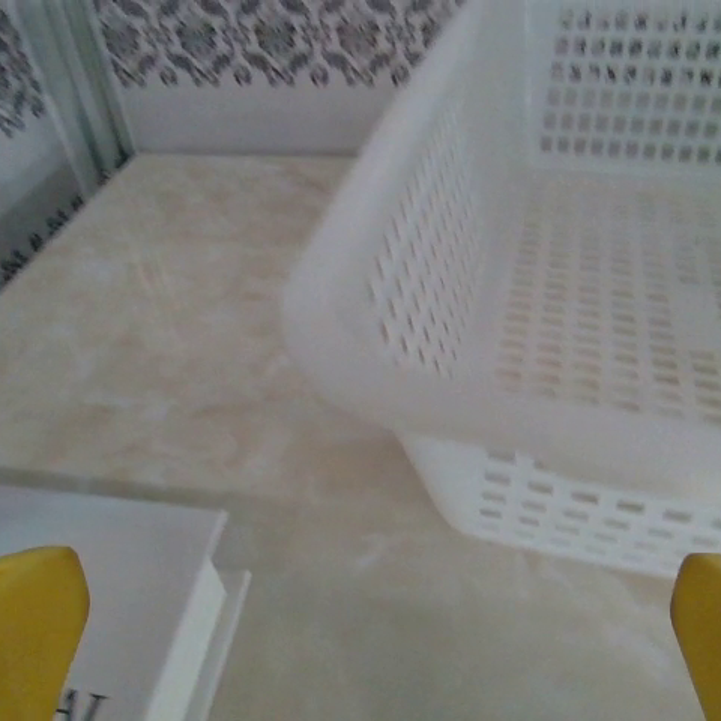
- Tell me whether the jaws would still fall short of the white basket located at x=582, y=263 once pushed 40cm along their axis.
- No
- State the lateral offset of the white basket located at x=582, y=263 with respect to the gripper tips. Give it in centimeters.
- Right 10.5cm
